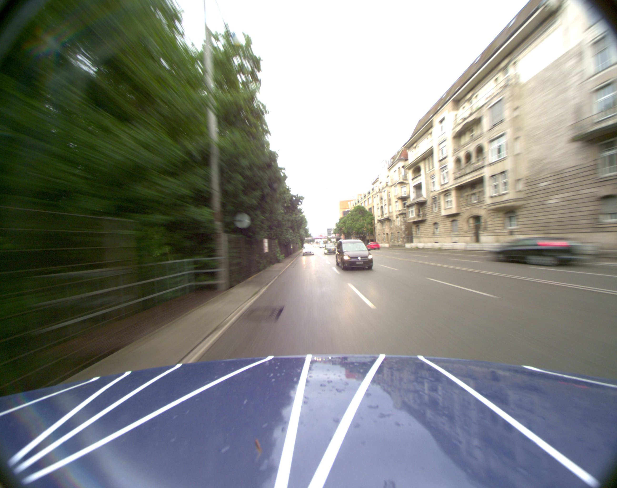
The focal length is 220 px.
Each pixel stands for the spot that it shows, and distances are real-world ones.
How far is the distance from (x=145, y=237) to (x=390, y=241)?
174 ft

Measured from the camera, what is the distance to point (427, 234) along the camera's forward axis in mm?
35989

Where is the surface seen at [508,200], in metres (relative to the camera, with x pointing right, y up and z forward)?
(18.31, 4.26, 19.93)

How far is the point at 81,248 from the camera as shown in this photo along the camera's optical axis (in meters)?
3.54

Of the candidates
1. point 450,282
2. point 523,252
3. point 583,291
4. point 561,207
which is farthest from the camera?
point 561,207

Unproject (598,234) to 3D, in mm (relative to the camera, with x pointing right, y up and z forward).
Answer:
(19478, 802, 14597)

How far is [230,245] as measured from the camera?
29.8ft

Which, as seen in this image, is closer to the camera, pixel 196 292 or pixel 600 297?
pixel 600 297

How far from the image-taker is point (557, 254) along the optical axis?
31.8 ft

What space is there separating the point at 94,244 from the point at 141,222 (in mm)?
925

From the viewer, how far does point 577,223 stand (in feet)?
51.6

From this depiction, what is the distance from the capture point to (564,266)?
942cm

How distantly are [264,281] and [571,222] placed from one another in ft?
74.4

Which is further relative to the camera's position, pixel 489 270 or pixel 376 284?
pixel 489 270

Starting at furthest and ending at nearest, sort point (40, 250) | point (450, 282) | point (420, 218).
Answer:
1. point (420, 218)
2. point (450, 282)
3. point (40, 250)

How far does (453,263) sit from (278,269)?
11.2 m

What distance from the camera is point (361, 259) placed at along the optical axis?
13081mm

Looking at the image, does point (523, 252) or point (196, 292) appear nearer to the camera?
point (196, 292)

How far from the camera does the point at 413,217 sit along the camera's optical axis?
38.3 m

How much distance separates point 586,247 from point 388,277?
26.5 feet

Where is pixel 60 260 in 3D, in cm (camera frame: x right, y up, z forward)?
(-441, -25, 384)

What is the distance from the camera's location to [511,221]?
21708 mm

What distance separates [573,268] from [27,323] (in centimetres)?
1633
